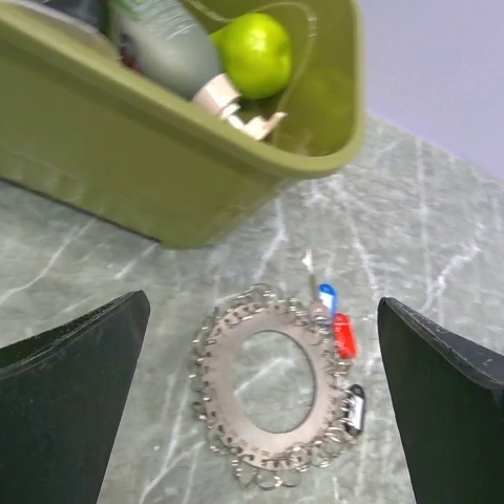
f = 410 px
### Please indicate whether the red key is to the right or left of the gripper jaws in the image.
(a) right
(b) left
a

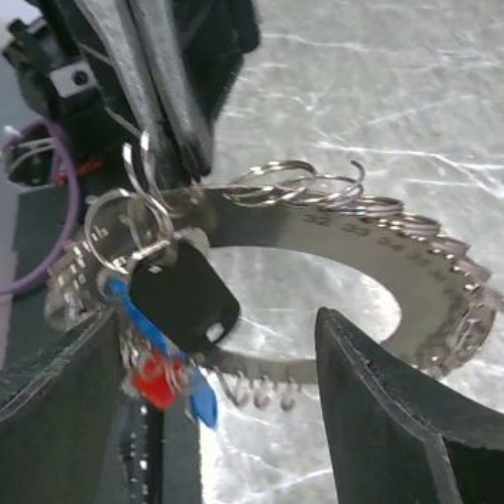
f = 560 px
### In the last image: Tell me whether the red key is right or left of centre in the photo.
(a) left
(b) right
a

